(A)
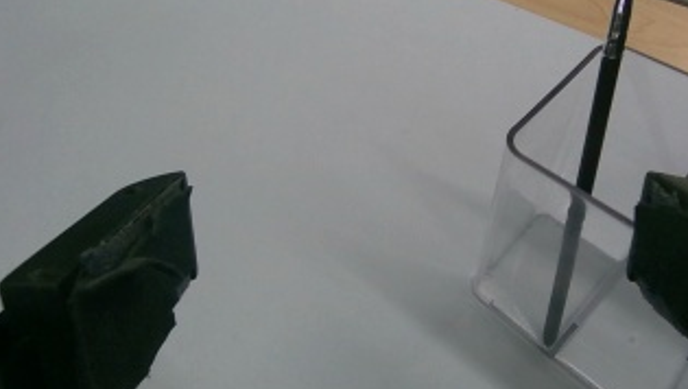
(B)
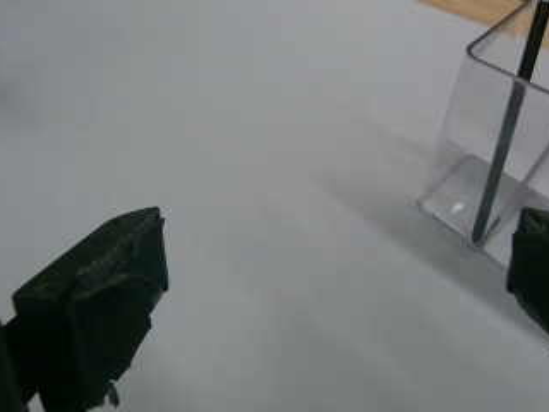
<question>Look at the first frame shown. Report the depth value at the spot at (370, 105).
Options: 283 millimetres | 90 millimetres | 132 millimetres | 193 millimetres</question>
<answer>283 millimetres</answer>
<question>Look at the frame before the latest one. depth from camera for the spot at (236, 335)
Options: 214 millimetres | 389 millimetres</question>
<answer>214 millimetres</answer>
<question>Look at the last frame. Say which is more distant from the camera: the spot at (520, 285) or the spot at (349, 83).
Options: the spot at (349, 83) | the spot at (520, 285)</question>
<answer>the spot at (349, 83)</answer>
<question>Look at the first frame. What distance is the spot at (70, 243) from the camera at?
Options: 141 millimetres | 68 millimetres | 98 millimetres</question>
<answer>68 millimetres</answer>
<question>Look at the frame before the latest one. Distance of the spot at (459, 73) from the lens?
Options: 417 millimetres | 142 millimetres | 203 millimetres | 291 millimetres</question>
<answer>291 millimetres</answer>
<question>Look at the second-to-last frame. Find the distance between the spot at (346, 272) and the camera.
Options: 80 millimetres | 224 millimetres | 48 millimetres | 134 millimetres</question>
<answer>224 millimetres</answer>
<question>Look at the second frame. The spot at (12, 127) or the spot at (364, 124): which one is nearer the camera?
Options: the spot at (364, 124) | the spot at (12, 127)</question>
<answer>the spot at (364, 124)</answer>
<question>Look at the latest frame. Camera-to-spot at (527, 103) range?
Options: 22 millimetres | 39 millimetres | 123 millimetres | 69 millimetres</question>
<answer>123 millimetres</answer>
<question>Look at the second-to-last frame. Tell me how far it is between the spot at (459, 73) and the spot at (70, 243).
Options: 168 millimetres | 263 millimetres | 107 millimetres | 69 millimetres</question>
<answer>263 millimetres</answer>
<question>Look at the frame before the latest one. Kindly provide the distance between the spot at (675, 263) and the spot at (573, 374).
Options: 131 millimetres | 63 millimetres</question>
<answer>131 millimetres</answer>
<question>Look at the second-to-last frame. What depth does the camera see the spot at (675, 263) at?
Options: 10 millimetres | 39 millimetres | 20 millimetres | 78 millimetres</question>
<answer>78 millimetres</answer>
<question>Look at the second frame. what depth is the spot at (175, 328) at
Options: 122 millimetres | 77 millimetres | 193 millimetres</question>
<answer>193 millimetres</answer>
